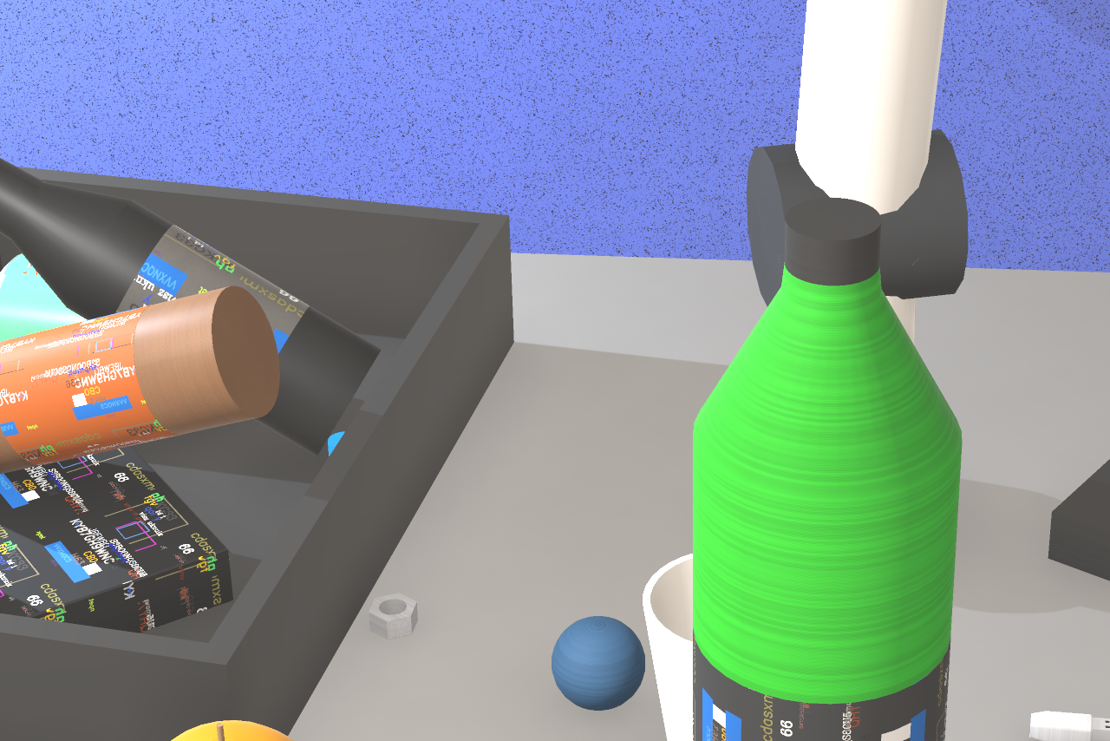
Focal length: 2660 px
How far away does the plug at (1068, 727) sit from the point where this was shot? A rough figure will do. Tell me briefly. Depth: 1.09 m.
3 m — is the spot at pixel (171, 413) closer than that to the camera? True or false? true
does the ball at (598, 663) exceed 0.54 m in distance from the camera
True or false? true
